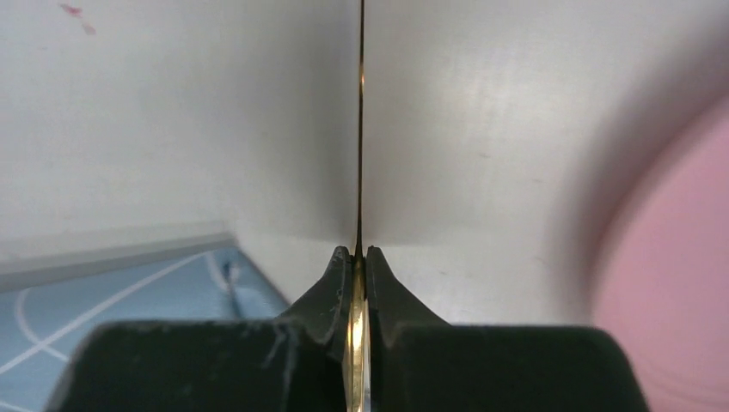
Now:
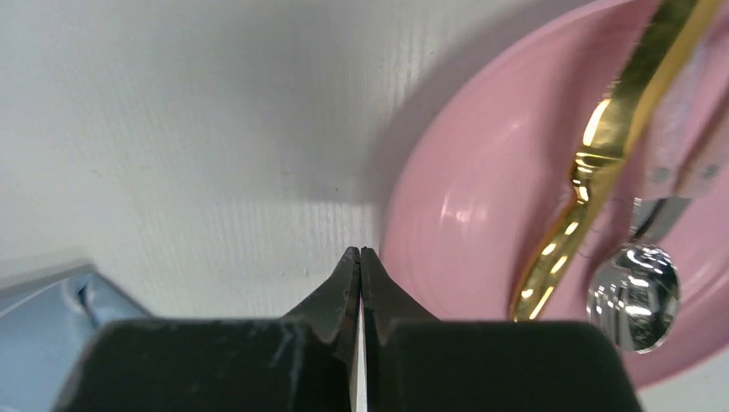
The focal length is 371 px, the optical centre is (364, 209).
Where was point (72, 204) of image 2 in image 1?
[234, 167]
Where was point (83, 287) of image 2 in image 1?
[228, 263]
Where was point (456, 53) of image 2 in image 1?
out of view
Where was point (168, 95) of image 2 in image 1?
[377, 47]
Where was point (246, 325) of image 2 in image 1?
on the gripper
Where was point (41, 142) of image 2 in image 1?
[219, 92]
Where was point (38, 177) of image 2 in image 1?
[205, 132]
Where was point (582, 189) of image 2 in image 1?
out of view
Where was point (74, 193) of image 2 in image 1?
[239, 155]
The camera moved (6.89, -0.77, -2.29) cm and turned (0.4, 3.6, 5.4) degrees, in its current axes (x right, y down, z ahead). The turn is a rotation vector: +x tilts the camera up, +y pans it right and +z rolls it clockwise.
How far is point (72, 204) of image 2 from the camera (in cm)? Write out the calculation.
In image 1: (234, 167)
Lens distortion: small
With the camera's turn undone = (234, 167) rotated by (-0.4, -3.6, -5.4) degrees = (204, 182)
Parallax in x = 204 - 72 = 132 px
Pixels from centre = 204 - 364 = -160 px
Depth = (focal length * move right - pixels from centre * move ahead) / parallax = (371 * 6.89 - (-160) * (-2.29)) / 132 = (2556.19 - 366.4) / 132 = 2189.79 / 132 = 16.6 cm
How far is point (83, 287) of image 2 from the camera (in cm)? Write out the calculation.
In image 1: (228, 263)
Lens distortion: small
With the camera's turn undone = (228, 263) rotated by (-0.4, -3.6, -5.4) degrees = (207, 281)
Parallax in x = 207 - 83 = 124 px
Pixels from centre = 207 - 364 = -157 px
Depth = (focal length * move right - pixels from centre * move ahead) / parallax = (371 * 6.89 - (-157) * (-2.29)) / 124 = (2556.19 - 359.53) / 124 = 2196.66 / 124 = 17.7 cm
